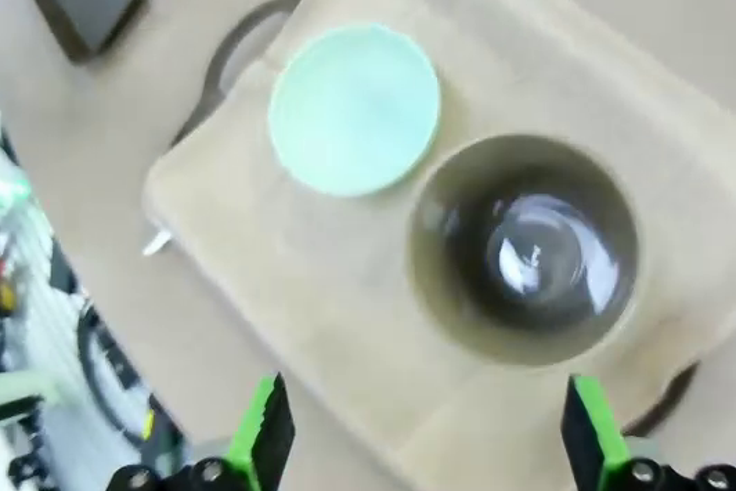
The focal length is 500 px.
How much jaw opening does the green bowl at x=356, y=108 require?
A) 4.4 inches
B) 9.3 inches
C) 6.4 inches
A
